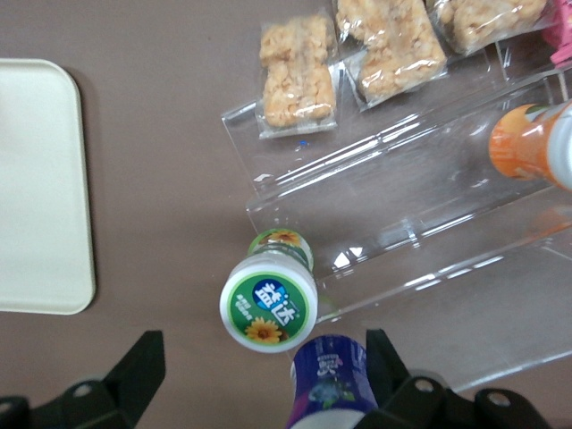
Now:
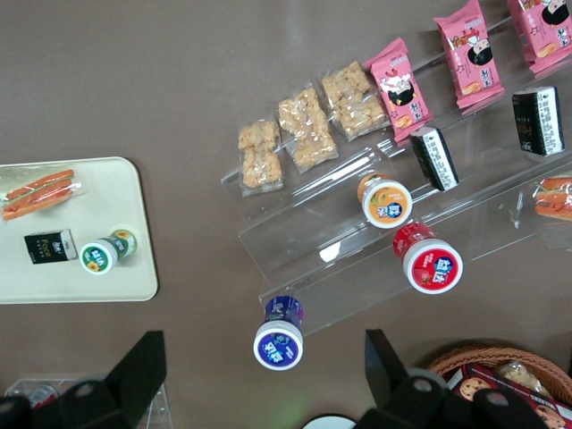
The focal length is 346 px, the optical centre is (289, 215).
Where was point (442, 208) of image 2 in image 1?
out of view
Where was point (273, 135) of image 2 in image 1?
[324, 38]
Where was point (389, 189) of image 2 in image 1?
out of view
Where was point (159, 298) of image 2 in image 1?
[94, 313]
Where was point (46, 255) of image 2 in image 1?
out of view
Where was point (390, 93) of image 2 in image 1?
out of view
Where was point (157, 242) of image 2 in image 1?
[101, 218]
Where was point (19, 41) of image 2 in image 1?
out of view
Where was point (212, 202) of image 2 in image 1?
[200, 157]
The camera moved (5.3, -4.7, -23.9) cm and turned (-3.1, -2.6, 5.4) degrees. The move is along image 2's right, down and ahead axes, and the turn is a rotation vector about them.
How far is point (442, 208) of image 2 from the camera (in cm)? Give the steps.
Same point in image 1: out of view, so can't triangulate
Estimated depth: about 55.1 cm
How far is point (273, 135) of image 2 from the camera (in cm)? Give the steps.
Same point in image 1: (324, 38)
Lens distortion: small
Corrected for the turn = (324, 38) rotated by (3.1, 2.6, -5.4) degrees = (323, 9)
Shift in y = 9 - 135 = -126 px
Pixels from centre = 9 - 215 = -206 px
Depth = (focal length * move down - pixels from centre * move ahead) / shift = (346 * (-4.7) - (-206) * (-23.9)) / (-126) = (-1626.2 - 4923.4) / (-126) = -6549.6 / (-126) = 52.0 cm
